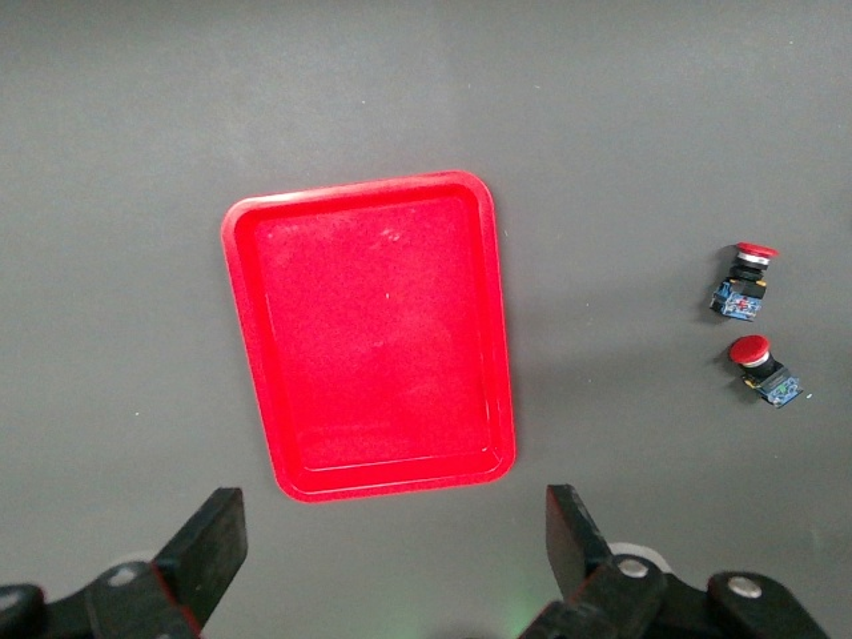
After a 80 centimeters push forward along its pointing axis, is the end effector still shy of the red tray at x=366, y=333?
No
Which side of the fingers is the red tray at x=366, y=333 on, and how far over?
Left by 5.8 centimeters
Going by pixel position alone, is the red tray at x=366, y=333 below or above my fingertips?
Above
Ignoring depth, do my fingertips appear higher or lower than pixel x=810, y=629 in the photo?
Higher
